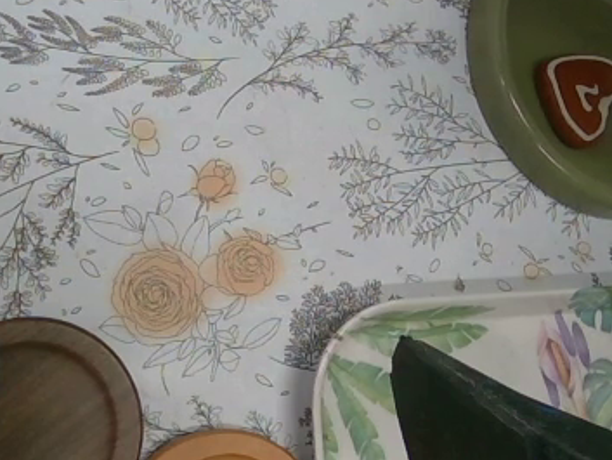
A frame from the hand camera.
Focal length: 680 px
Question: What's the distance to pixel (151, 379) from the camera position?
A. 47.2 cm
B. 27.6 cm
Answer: B. 27.6 cm

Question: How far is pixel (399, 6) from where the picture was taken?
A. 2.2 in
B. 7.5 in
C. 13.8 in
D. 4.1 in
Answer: C. 13.8 in

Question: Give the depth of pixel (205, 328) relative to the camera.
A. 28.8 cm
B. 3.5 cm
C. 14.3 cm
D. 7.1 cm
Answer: A. 28.8 cm

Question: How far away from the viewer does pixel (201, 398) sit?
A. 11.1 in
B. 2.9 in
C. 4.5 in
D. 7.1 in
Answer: A. 11.1 in

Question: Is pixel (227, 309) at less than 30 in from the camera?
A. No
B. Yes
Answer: B. Yes

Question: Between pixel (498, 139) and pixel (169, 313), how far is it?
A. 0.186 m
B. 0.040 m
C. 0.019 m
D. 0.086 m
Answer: A. 0.186 m

